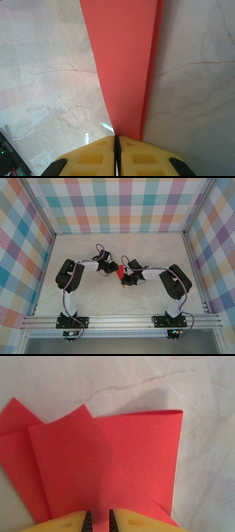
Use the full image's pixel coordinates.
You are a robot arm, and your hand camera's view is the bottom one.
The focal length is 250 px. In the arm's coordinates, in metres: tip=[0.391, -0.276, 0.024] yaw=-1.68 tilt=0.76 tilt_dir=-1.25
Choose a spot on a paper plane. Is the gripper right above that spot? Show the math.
Paper plane: pixel (89, 458)
Spot straight below the gripper: (94, 518)
Gap right in the picture ≈ -0.003 m
Gap up in the picture ≈ 0.025 m
Picture right, in the arm's axes = (cos(yaw), sin(yaw)) = (cos(-1.68), sin(-1.68)) = (-0.109, -0.994)
Picture up, in the arm's axes = (-sin(yaw), cos(yaw)) = (0.994, -0.109)
Move = gap right · picture right + gap up · picture up = -0.003 · (-0.109, -0.994) + 0.025 · (0.994, -0.109) = (0.025, 0.000) m
Goal = tip + move = (0.391, -0.276) + (0.025, 0.000) = (0.416, -0.276) m
Length of the move = √(0.025² + 0.000²) = 0.025 m
Lined up (within 0.02 m)? 0.025 ≥ 0.02, so no
